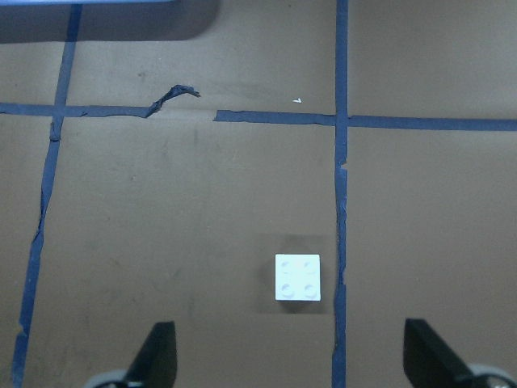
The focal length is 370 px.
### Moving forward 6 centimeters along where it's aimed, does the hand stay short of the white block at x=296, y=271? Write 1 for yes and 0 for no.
1

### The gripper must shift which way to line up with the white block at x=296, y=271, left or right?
Right.

